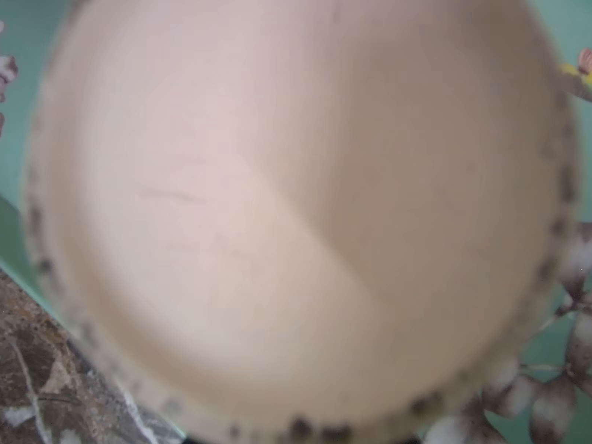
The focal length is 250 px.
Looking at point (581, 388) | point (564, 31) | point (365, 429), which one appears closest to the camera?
point (365, 429)

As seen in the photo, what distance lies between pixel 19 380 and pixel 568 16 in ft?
1.107

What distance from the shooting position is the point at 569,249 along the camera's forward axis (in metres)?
0.118

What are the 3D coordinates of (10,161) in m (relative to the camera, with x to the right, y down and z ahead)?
(-0.153, -0.030, 0.135)

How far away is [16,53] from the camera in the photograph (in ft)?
0.466

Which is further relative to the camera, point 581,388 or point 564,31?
point 564,31

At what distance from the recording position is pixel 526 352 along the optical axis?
0.373ft

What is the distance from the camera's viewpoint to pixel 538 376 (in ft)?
0.369

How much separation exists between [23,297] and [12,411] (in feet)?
0.166

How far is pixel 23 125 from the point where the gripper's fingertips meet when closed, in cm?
18.4

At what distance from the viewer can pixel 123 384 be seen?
0.123 m

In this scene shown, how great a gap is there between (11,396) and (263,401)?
151mm

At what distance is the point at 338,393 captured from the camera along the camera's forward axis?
0.061 metres

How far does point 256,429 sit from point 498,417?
0.112 meters

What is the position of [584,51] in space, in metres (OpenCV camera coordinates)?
(0.154, -0.085, 0.129)

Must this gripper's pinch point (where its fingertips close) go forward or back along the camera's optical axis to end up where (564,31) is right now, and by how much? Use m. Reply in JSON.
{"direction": "forward", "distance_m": 0.036}

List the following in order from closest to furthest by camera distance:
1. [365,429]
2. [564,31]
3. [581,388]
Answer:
[365,429], [581,388], [564,31]

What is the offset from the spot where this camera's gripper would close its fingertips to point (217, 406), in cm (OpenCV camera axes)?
(-2.1, -0.6, -3.1)

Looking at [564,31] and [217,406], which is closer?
[217,406]

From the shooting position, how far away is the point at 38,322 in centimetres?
12.9

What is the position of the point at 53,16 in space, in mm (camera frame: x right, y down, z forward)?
(-139, -110, 144)

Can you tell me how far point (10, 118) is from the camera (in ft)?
0.453

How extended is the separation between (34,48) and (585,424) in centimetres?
32.1

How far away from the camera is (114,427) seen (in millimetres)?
122

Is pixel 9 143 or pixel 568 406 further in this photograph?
pixel 9 143

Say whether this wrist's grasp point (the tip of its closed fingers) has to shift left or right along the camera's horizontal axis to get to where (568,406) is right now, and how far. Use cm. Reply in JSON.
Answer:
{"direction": "right", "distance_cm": 11.9}

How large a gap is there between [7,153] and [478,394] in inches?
10.36
